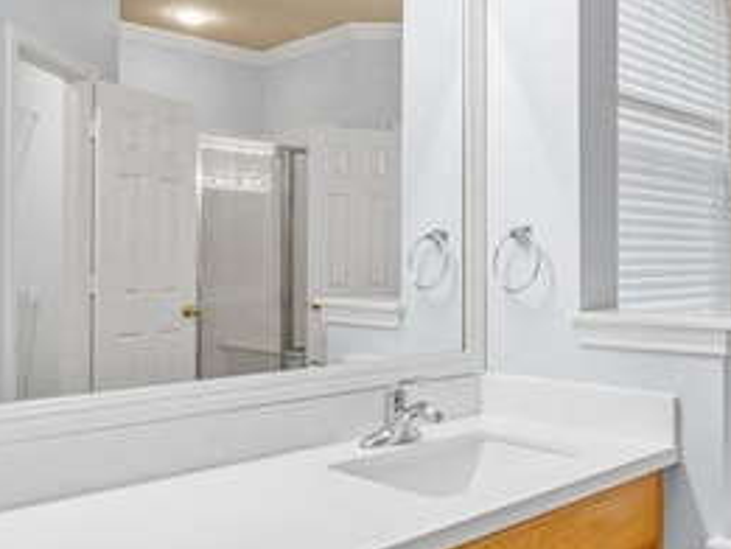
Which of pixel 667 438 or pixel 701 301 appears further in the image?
pixel 701 301

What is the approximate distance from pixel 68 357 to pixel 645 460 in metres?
1.06

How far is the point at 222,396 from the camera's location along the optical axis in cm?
160

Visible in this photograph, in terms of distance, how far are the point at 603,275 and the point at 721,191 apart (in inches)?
58.1

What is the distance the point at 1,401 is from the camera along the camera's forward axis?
1.38m

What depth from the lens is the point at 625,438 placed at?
169 centimetres

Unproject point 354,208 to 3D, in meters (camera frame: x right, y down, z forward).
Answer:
(-0.01, -0.15, 1.89)

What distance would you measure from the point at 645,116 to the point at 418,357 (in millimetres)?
1394

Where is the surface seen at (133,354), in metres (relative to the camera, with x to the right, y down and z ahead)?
(-0.39, 0.14, 1.53)

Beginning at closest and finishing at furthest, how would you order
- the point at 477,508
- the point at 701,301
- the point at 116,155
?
the point at 477,508 < the point at 116,155 < the point at 701,301

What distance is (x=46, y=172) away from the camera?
1421mm

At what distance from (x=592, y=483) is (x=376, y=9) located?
1142 mm

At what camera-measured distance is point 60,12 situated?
1467 millimetres

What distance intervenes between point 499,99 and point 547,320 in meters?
0.56

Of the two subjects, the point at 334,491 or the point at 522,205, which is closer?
the point at 334,491

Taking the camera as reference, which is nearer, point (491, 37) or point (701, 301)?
point (491, 37)

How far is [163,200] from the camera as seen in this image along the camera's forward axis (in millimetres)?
1594

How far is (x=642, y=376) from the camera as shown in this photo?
66.5 inches

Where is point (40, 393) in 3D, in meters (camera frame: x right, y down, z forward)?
(-0.50, 0.19, 1.42)

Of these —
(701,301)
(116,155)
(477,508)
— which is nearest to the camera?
(477,508)

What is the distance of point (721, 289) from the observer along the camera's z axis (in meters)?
3.00

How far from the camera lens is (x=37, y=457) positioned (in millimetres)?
1388

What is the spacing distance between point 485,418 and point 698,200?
5.01 feet
